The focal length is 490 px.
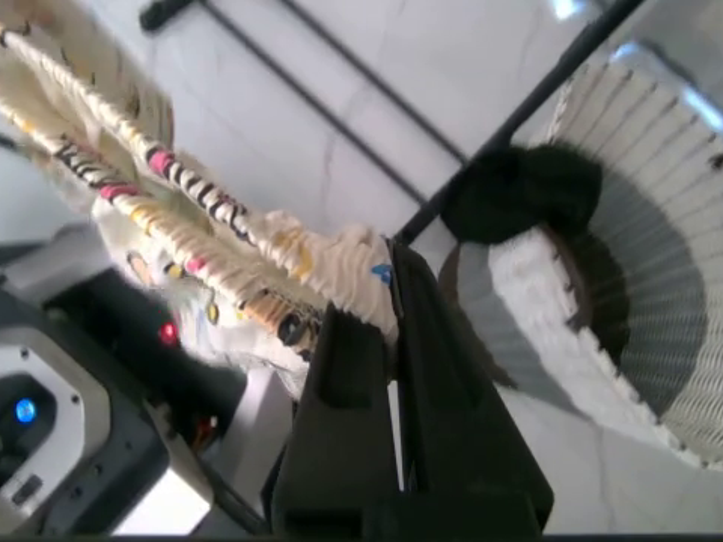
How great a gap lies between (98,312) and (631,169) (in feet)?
2.728

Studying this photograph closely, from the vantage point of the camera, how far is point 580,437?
3.352 feet

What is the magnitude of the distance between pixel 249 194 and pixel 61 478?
68.2cm

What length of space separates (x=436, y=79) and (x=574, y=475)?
2.985 feet

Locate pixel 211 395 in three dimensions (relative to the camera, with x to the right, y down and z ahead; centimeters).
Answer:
(-21.3, 17.6, 68.0)

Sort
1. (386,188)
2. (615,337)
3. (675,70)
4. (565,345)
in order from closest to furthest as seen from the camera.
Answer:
(565,345) < (615,337) < (386,188) < (675,70)

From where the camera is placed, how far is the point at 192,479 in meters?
0.406

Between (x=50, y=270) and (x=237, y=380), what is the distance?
300 millimetres

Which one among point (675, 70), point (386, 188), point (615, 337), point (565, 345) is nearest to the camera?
point (565, 345)

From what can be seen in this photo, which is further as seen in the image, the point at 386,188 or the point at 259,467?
the point at 386,188

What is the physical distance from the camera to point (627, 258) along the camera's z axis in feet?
2.964

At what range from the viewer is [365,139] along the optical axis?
42.32 inches

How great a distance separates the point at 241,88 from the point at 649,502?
1218mm

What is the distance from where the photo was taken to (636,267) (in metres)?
0.888

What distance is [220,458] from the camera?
2.156 ft

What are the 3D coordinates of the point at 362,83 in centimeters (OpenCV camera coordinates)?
(-0.1, -42.3, 110.3)

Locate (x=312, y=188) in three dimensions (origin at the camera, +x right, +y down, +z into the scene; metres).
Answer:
(-0.106, -0.172, 1.027)

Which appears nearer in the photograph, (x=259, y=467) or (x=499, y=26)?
(x=259, y=467)

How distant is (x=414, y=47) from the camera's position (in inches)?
45.36

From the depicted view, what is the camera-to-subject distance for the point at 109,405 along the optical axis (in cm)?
42.5

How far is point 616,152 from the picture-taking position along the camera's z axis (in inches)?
30.72

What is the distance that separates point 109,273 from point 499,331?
1.931 feet

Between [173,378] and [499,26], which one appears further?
[499,26]
